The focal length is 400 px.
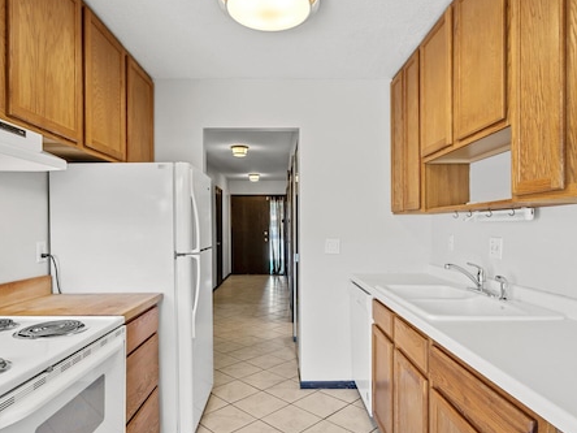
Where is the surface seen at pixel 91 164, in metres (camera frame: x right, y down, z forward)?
(-1.09, -0.29, 2.09)

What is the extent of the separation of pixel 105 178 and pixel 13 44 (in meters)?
0.81

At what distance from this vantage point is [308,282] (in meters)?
3.06

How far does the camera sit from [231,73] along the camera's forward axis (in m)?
2.94

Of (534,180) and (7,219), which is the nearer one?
(534,180)

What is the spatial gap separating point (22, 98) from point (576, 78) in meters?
1.86

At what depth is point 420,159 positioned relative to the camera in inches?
101

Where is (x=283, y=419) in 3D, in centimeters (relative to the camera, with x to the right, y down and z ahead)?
(-3, 132, 251)

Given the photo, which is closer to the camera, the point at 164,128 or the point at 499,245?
the point at 499,245

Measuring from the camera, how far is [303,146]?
10.2 ft

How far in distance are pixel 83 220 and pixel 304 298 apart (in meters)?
1.71

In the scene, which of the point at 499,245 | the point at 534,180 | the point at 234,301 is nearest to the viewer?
the point at 534,180

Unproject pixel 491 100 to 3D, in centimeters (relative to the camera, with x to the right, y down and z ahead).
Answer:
(81, -46, 174)

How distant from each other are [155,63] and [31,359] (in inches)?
88.4

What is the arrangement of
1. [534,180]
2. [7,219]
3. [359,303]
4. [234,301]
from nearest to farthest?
[534,180] → [7,219] → [359,303] → [234,301]

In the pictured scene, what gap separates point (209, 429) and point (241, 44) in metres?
2.38

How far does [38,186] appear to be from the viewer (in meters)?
2.00

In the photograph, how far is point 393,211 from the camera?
122 inches

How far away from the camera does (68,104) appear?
70.1 inches

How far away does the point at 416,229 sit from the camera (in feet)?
10.3

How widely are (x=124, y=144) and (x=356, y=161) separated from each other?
171 cm

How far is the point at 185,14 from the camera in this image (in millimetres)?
2102

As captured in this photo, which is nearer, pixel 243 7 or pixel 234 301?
pixel 243 7
